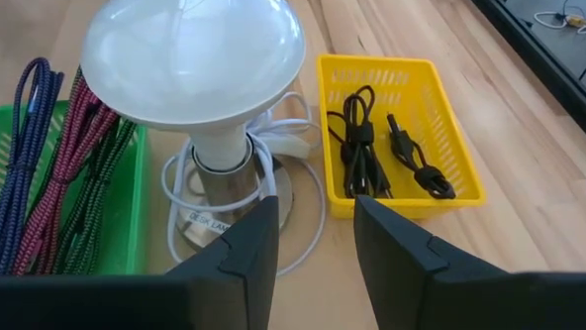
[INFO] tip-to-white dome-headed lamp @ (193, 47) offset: 4.7 centimetres to the left; 5.1 centimetres up; 3.2 centimetres forward
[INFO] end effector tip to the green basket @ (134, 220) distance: 14.0 centimetres
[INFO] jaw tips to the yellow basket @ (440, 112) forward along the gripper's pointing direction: 17.8 centimetres
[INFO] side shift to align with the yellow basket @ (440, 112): 12.2 centimetres to the right
